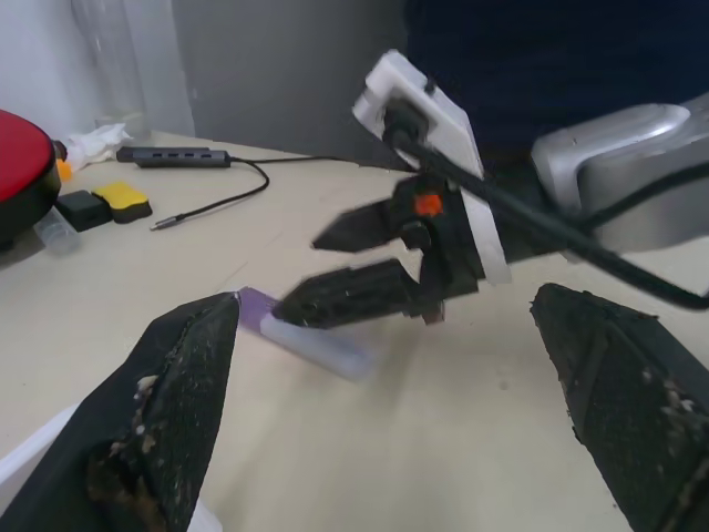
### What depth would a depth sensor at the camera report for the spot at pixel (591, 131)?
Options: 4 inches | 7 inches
7 inches

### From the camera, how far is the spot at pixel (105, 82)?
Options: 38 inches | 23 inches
23 inches

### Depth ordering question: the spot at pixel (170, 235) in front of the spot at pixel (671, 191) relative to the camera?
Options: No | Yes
No

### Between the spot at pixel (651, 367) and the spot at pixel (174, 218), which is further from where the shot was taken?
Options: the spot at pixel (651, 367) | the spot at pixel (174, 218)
the spot at pixel (174, 218)

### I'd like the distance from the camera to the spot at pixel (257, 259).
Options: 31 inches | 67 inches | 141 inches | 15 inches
15 inches

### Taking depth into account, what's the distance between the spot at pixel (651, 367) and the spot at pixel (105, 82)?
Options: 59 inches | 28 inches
28 inches

